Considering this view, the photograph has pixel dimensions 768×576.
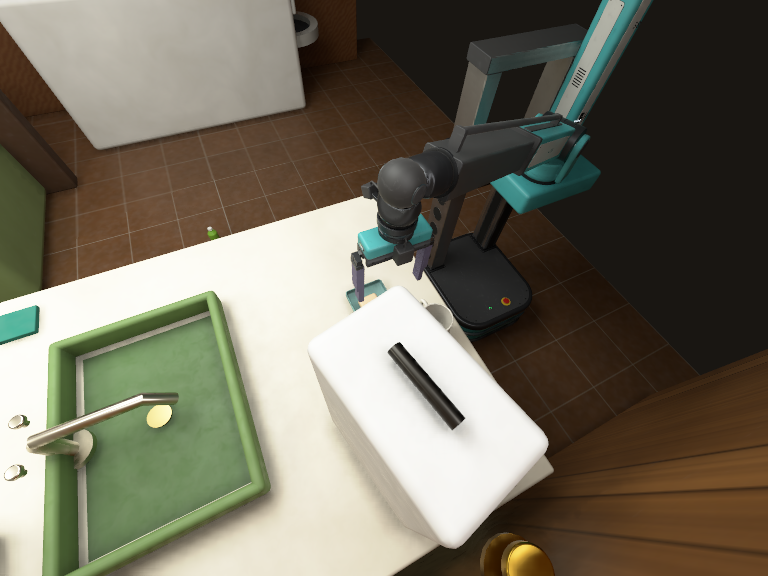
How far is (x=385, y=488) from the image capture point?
1.934ft

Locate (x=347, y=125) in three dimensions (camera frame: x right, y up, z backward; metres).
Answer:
(-0.321, 1.430, -3.006)

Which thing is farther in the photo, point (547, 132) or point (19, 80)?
point (19, 80)

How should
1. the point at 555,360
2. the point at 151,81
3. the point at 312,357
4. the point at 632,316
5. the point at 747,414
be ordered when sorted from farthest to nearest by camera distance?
the point at 151,81 → the point at 632,316 → the point at 555,360 → the point at 747,414 → the point at 312,357

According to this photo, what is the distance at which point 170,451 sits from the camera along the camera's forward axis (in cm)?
79.4

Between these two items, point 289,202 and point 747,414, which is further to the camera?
point 289,202

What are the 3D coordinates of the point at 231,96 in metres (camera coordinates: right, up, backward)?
(-1.228, 1.541, -2.749)

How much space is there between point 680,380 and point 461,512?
2.176 m

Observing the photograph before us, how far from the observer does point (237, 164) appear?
2.657 meters

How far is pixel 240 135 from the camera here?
9.365ft

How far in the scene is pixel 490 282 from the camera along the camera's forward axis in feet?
6.030

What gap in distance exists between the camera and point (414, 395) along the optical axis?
1.425 feet

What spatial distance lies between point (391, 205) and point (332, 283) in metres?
0.588

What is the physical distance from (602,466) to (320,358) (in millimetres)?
951

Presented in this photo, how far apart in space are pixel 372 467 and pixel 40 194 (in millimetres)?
2970

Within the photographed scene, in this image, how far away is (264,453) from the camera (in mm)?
801

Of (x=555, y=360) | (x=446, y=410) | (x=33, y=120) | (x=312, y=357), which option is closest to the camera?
(x=446, y=410)

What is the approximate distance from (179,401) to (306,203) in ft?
6.048

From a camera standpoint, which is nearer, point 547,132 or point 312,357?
point 312,357

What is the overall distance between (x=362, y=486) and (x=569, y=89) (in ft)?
4.475

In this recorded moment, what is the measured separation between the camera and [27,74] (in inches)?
104.28

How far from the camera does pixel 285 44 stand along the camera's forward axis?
8.638 feet

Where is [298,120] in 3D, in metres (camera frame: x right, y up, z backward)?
(-0.753, 1.476, -3.010)
